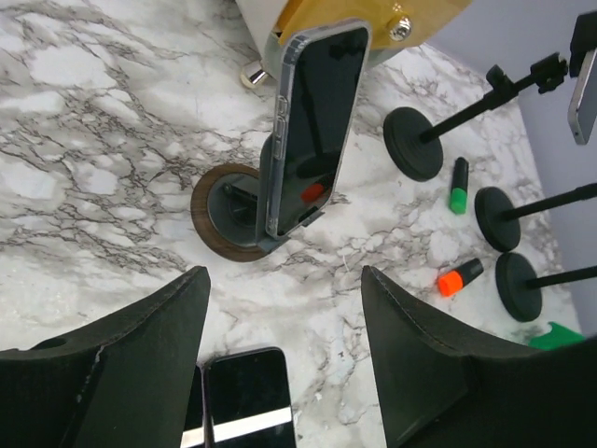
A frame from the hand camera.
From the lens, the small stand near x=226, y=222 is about 32.0cm away.
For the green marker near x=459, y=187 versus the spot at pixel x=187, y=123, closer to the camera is the spot at pixel x=187, y=123.
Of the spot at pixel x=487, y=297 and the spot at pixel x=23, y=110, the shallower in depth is the spot at pixel x=23, y=110.
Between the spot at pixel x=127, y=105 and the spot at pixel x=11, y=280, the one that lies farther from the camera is the spot at pixel x=127, y=105.
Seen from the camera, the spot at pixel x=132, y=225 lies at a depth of 28.6cm.
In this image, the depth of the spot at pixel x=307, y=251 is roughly 37.4cm.
